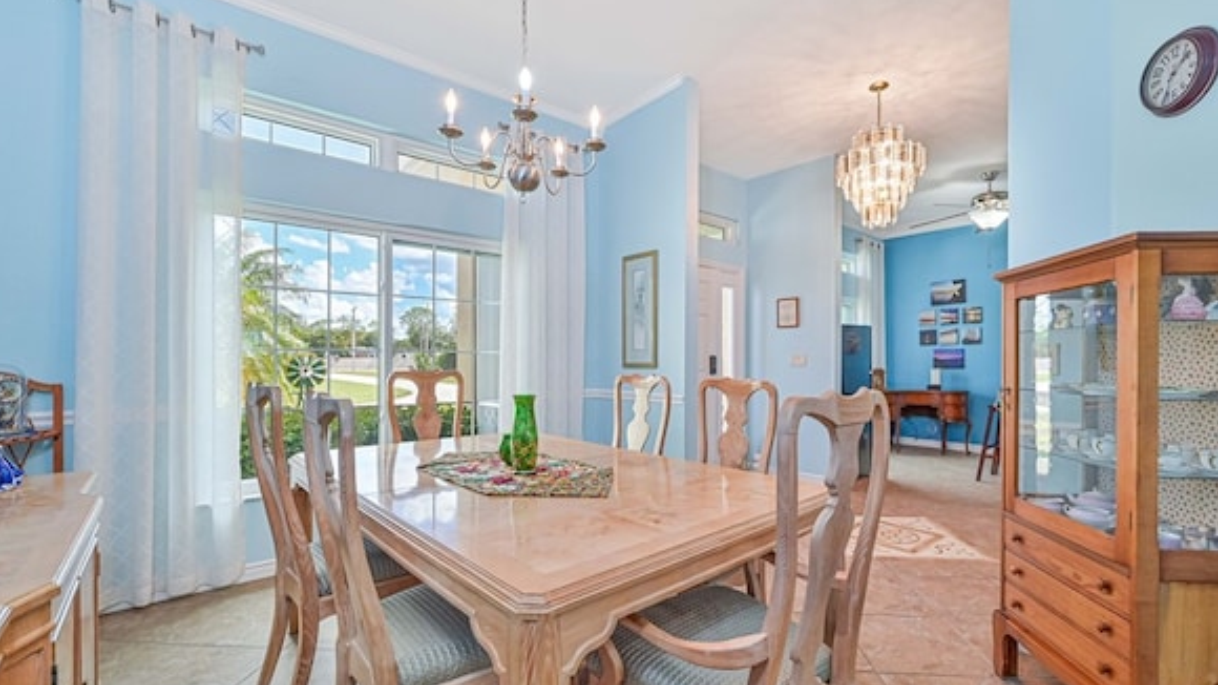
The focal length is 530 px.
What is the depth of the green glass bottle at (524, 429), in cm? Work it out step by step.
Edges: (524, 393), (524, 474)
Physical span ≈ 27.7 cm
Apparent span = 474 - 393 = 81 px
Distance from the camera = focal length × physical span / apparent span = 530 × 27.7 / 81 = 181.2 cm
